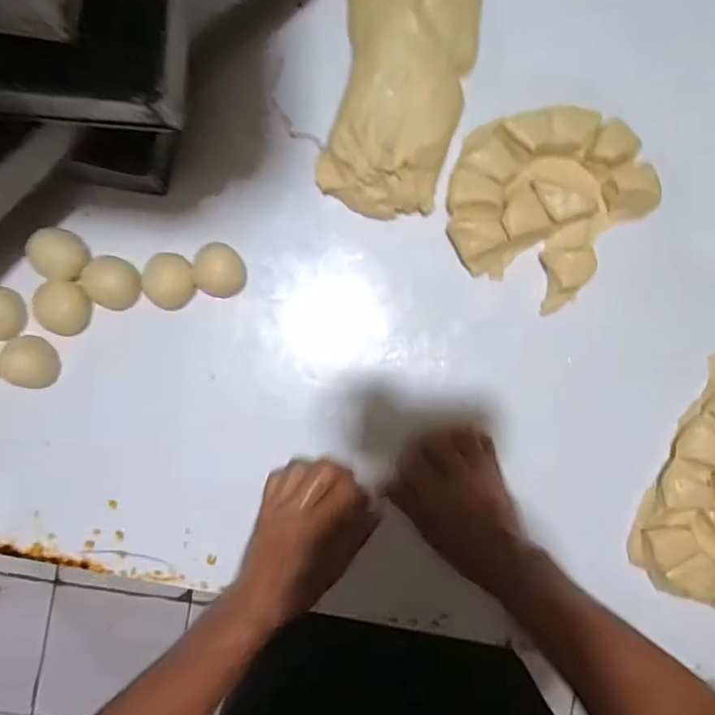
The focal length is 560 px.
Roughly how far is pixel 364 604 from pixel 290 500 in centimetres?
13.9

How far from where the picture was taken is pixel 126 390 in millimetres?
514

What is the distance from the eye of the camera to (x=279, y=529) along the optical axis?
0.462 m

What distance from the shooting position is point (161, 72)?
34.2 cm

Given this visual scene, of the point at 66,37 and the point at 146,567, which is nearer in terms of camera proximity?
the point at 66,37

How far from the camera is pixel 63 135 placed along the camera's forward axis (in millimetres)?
420

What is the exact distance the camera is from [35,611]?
1294 mm

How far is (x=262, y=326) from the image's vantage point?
0.524 metres

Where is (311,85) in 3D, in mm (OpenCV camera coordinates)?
(-42, -250, 513)

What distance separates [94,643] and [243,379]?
3.702ft

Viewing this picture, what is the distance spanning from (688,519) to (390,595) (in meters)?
0.287

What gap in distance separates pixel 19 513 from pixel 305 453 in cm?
25.9

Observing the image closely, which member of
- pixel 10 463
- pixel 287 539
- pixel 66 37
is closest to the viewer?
pixel 66 37

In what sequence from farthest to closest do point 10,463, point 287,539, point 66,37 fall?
point 10,463 > point 287,539 > point 66,37

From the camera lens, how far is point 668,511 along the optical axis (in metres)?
0.493

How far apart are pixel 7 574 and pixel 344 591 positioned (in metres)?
1.155

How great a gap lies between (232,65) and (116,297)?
23.3 centimetres

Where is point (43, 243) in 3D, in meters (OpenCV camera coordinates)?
(-0.271, -0.098, 0.490)

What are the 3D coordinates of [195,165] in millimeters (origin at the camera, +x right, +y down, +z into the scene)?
(-147, -175, 514)

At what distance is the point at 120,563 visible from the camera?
0.510 meters

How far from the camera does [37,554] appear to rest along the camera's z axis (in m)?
0.511

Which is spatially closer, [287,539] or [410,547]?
[287,539]

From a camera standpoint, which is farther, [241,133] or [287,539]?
[241,133]
